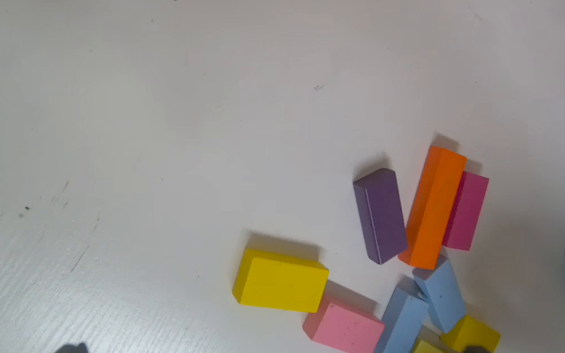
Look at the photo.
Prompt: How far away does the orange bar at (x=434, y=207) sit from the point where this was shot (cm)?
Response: 29.8 cm

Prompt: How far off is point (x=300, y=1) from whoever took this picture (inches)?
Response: 9.0 in

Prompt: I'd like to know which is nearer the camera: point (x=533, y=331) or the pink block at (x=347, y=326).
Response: the pink block at (x=347, y=326)

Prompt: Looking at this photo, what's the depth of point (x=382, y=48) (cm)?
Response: 26.3 cm

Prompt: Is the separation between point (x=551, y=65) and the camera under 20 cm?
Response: no

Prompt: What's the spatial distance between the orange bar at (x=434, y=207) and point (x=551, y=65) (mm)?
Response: 184 mm

